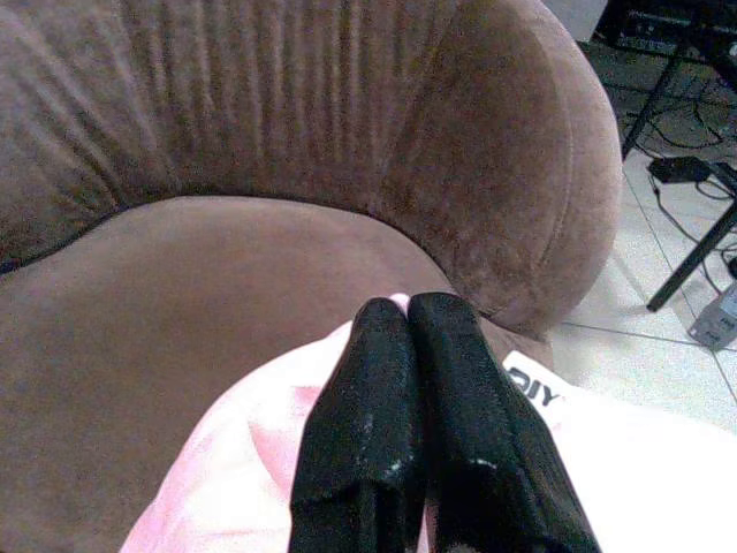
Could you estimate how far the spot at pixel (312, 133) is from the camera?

I'd say 66.6 centimeters.

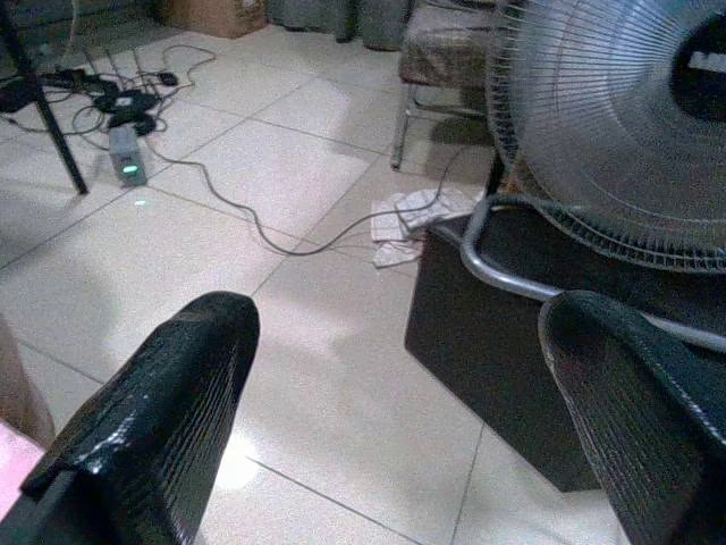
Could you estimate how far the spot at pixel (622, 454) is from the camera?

I'd say 7.6 centimeters.

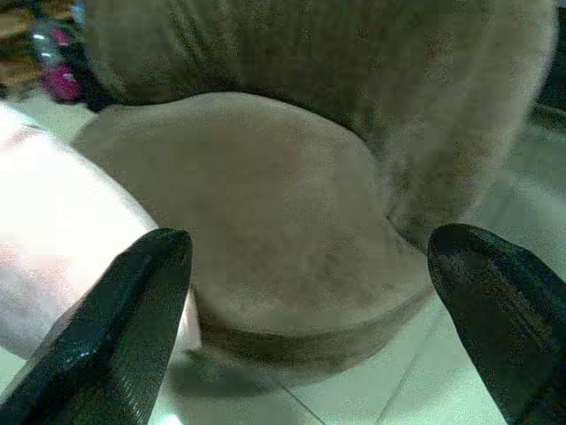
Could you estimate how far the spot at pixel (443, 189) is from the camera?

I'd say 45.1 centimeters.

